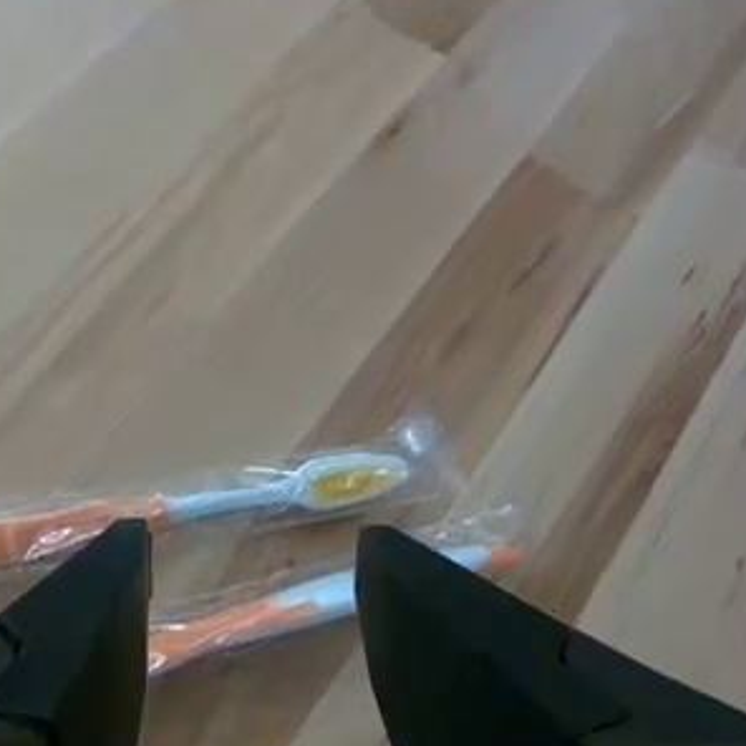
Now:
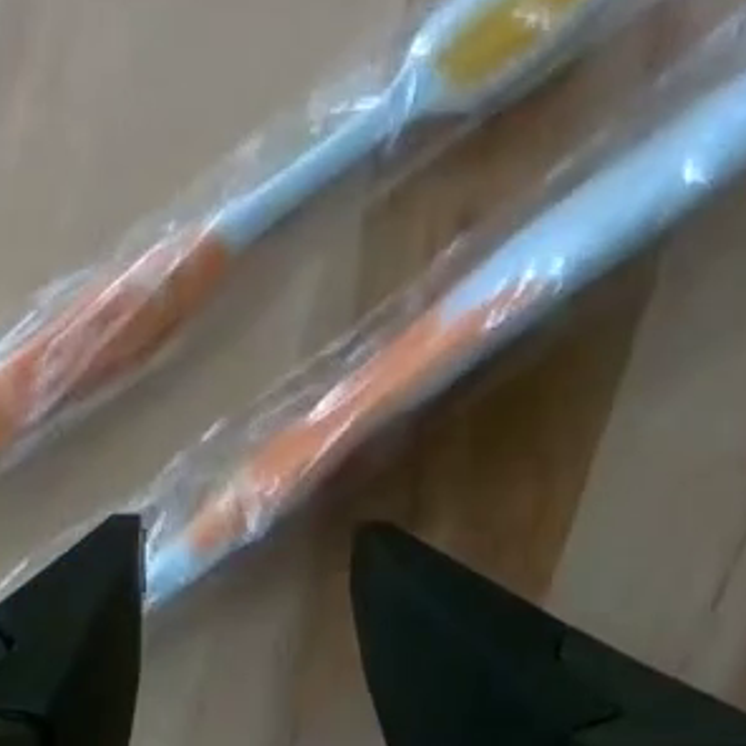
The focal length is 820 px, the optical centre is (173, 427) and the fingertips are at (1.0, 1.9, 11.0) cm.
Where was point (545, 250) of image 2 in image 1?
[329, 593]
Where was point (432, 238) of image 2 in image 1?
[270, 565]
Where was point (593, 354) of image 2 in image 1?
[325, 657]
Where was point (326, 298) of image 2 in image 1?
[211, 569]
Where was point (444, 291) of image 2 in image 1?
[274, 591]
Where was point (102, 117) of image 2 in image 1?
[130, 415]
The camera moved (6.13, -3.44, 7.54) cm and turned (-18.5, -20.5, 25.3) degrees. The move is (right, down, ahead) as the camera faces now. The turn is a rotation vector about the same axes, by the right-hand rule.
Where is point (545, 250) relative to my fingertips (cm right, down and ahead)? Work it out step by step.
Match in image 1: (329, 593)
Lens distortion: small
With the camera's turn undone = (329, 593) rotated by (18.5, 20.5, -25.3) degrees = (670, 168)
Disparity in x = 670 - 545 = 125 px
Pixels from centre = 670 - 173 = 497 px
Depth = (focal length * move right - pixels from centre * move ahead) / disparity = (820 * 6.13 - 497 * 7.54) / 125 = (5026.6 - 3747.38) / 125 = 1279.22 / 125 = 10.2 cm
Right of the camera = (x - centre x) * depth / focal length = (545 - 173) * 10.2 / 820 = 4.6 cm
Down from the camera = (y - centre y) * depth / focal length = (250 - 427) * 10.2 / 820 = -2.2 cm
Offset = (right, down, depth) - fingertips = (4.6, -2.2, 10.2) - (1.0, 1.9, 11.0) = (3.6, -4.1, -0.8) cm
Would the fingertips close on that exact spot? no
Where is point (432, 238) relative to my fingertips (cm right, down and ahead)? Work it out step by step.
Match in image 1: (270, 565)
Lens distortion: small
With the camera's turn undone = (270, 565) rotated by (18.5, 20.5, -25.3) degrees = (586, 171)
Disparity in x = 586 - 432 = 154 px
Pixels from centre = 586 - 173 = 413 px
Depth = (focal length * move right - pixels from centre * move ahead) / disparity = (820 * 6.13 - 413 * 7.54) / 154 = (5026.6 - 3114.02) / 154 = 1912.58 / 154 = 12.4 cm
Right of the camera = (x - centre x) * depth / focal length = (432 - 173) * 12.4 / 820 = 3.9 cm
Down from the camera = (y - centre y) * depth / focal length = (238 - 427) * 12.4 / 820 = -2.9 cm
Offset = (right, down, depth) - fingertips = (3.9, -2.9, 12.4) - (1.0, 1.9, 11.0) = (2.9, -4.8, 1.4) cm
Would the fingertips close on that exact spot? no
